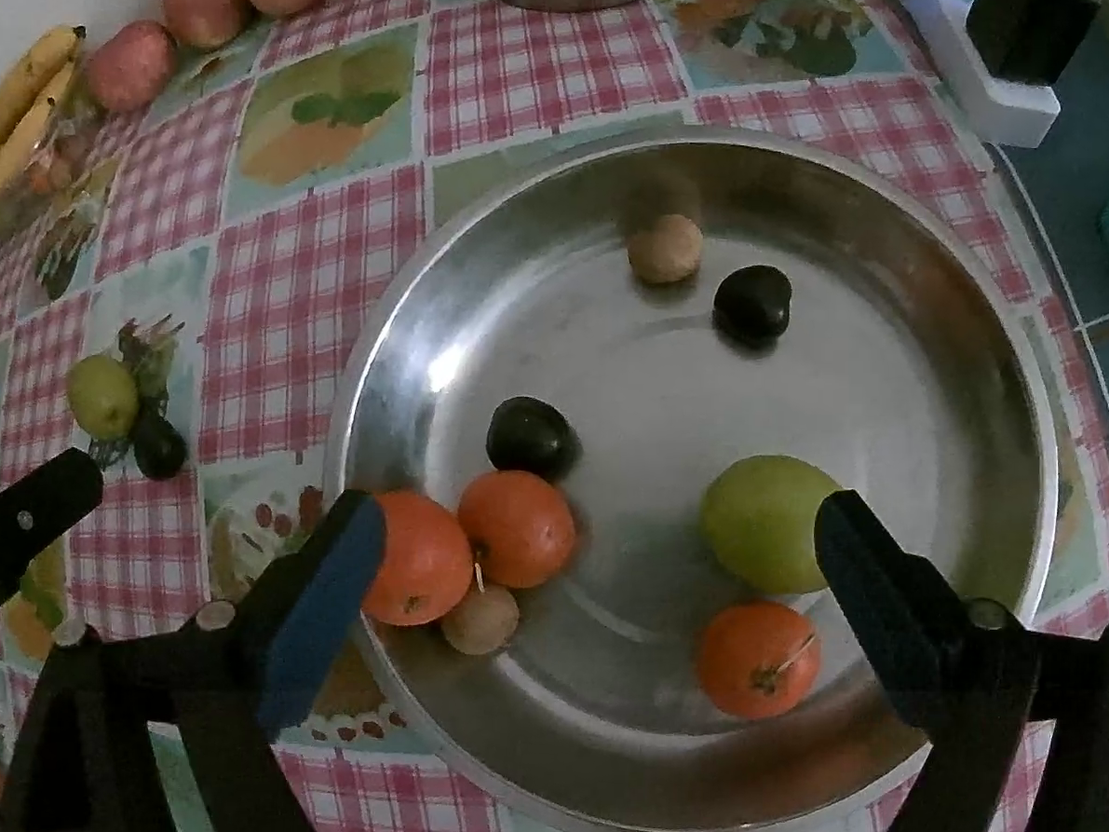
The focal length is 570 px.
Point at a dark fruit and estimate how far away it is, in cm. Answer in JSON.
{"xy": [750, 306], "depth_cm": 18.2}
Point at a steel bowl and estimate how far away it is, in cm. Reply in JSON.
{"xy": [901, 377], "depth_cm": 17.8}
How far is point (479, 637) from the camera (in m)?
0.149
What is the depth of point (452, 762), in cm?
12.6
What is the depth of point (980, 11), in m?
0.186
